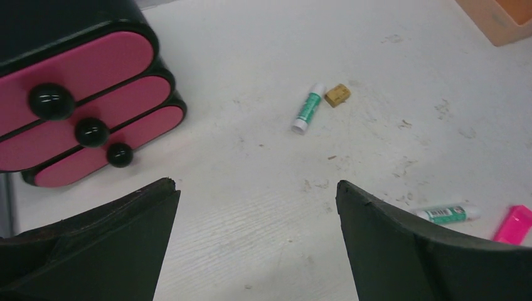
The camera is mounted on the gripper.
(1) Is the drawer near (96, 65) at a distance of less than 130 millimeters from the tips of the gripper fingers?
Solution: Nope
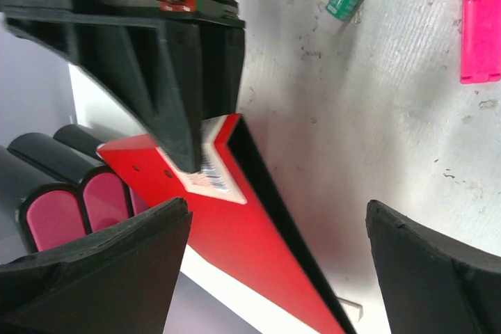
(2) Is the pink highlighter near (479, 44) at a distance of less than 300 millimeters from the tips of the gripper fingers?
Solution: Yep
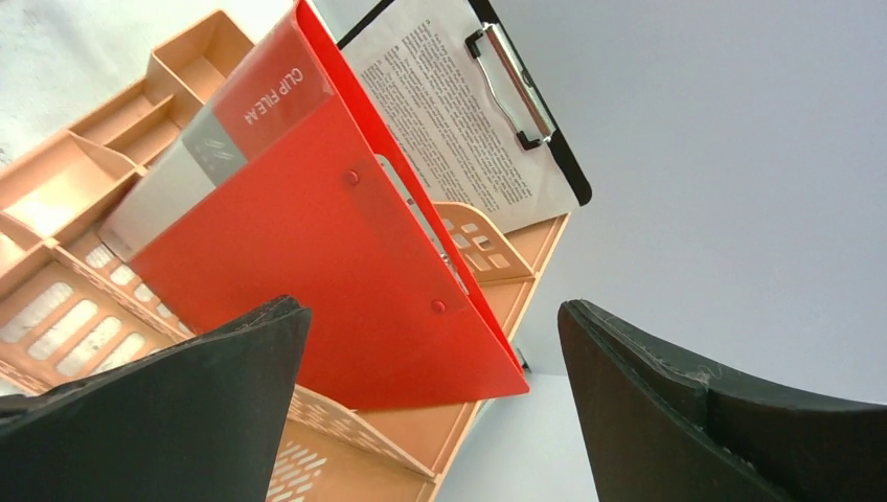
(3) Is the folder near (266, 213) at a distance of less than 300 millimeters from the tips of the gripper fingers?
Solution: Yep
